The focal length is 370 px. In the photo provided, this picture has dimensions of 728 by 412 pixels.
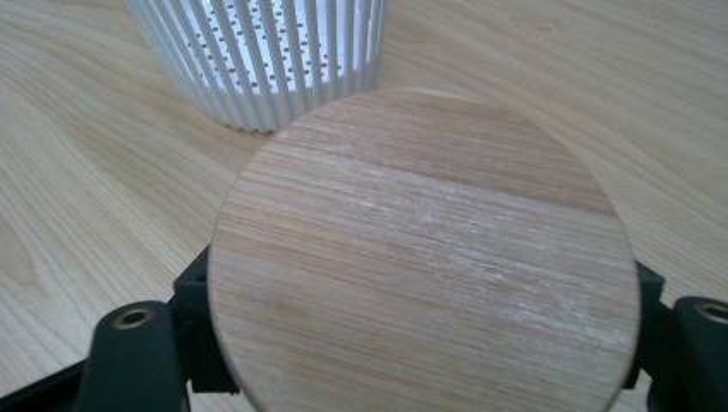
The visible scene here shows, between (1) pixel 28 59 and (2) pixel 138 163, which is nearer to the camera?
(2) pixel 138 163

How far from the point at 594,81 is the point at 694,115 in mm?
56

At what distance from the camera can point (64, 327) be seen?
147 millimetres

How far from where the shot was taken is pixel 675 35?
0.248 meters

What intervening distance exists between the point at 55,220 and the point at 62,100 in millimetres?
80

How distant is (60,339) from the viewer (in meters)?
0.144

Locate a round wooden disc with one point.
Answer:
(424, 258)

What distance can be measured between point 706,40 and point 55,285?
394mm

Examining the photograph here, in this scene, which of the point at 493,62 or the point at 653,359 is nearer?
the point at 653,359

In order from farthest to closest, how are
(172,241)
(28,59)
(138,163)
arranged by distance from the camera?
(28,59) → (138,163) → (172,241)

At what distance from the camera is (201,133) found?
0.197m

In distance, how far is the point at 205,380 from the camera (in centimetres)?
7.4

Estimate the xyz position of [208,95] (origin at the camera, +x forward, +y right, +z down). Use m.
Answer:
(0.172, -0.072, -0.051)

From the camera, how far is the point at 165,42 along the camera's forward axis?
5.99 inches

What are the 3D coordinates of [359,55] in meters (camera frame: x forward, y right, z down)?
(0.168, -0.002, -0.067)

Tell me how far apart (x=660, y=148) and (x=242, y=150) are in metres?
0.222

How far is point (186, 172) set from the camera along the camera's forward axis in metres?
0.184

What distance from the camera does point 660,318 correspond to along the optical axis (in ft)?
0.235
